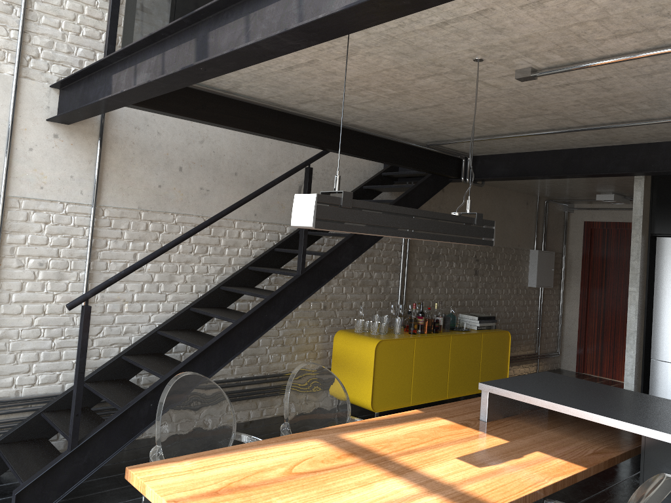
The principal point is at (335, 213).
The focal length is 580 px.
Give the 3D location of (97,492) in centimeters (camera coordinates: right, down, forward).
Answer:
(-141, 166, 345)

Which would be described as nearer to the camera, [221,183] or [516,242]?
[221,183]

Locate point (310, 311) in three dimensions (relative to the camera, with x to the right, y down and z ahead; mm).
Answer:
(-231, 919, 5457)

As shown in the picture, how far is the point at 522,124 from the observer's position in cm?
387

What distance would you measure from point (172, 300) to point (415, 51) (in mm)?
2879

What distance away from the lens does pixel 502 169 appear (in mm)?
5004

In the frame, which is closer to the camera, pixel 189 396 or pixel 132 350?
pixel 189 396

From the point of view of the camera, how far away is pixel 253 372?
198 inches

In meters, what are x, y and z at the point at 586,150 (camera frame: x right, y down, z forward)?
(1.93, -0.48, 4.47)

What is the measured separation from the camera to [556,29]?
7.41 ft

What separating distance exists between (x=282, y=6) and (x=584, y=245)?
7.69m

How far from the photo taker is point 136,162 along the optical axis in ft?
14.2

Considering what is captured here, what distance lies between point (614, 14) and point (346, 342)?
153 inches

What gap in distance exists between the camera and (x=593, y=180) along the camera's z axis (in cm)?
618

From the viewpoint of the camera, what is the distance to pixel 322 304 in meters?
5.55

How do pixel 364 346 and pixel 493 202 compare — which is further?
pixel 493 202

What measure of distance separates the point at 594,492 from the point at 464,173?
270 centimetres

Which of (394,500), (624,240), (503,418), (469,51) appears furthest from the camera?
(624,240)

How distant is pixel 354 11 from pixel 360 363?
401cm

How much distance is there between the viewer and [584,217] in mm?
8623

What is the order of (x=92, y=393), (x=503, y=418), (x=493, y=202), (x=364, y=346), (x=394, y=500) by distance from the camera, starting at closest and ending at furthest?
1. (x=394, y=500)
2. (x=503, y=418)
3. (x=92, y=393)
4. (x=364, y=346)
5. (x=493, y=202)

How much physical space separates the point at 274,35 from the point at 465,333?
4.74m

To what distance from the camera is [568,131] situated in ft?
12.6
